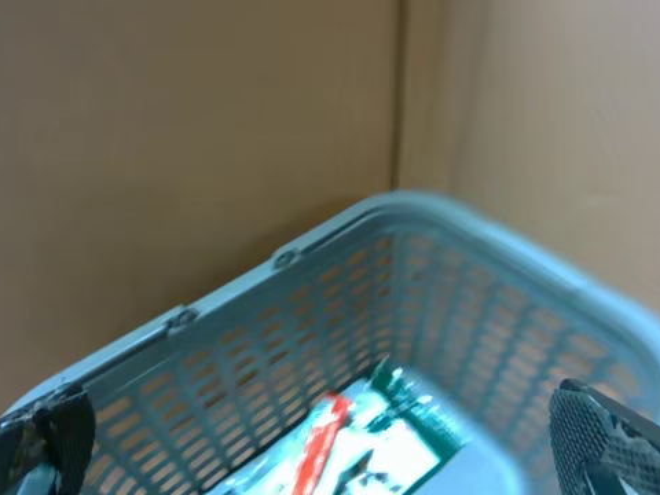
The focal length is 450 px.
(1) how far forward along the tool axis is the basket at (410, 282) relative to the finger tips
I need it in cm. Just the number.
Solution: 35.2
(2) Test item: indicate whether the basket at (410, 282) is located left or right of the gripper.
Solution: right
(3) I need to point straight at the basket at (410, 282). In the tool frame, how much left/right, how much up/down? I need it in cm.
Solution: 9.4 right, then 17.6 down
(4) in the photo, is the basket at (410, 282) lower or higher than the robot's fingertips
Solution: higher
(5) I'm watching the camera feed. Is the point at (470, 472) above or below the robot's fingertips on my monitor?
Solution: below
